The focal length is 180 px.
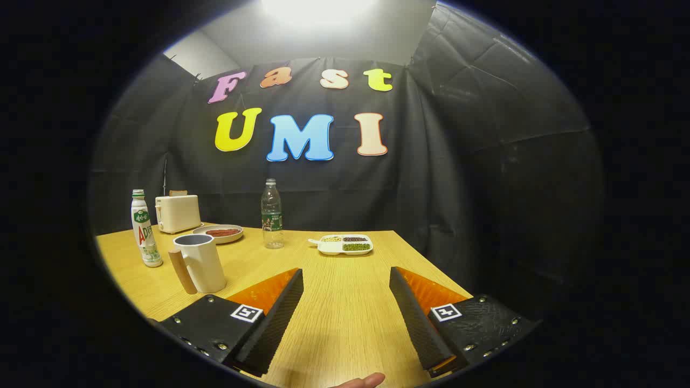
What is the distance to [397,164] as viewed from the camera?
0.824m

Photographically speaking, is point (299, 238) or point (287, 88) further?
point (287, 88)

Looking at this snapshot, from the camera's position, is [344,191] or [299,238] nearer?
[299,238]

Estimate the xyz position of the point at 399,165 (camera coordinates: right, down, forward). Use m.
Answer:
(0.240, -0.200, 0.826)

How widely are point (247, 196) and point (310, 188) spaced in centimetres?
34.1

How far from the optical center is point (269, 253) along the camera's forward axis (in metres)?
0.422

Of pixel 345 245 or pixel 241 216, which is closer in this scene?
pixel 345 245

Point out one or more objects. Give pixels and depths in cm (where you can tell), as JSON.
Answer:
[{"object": "plate", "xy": [228, 239], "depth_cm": 45.2}, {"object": "white bottle", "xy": [144, 229]}, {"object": "clear plastic bottle", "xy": [272, 214]}, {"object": "white cup", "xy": [202, 263]}, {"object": "cream toaster", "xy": [178, 212]}, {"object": "wooden table", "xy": [345, 318], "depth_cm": 18.3}]

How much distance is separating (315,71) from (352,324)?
128.3 cm

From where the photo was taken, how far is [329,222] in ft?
2.714

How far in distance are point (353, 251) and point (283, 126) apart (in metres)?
0.788

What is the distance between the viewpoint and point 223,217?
79.5 centimetres

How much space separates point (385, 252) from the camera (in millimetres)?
448

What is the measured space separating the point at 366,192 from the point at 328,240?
0.398m

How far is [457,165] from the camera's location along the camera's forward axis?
691 mm

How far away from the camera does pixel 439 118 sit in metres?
0.732

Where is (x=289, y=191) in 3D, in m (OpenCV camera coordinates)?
(-0.290, -0.054, 0.816)

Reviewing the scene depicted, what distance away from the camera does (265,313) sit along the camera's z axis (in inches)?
2.71
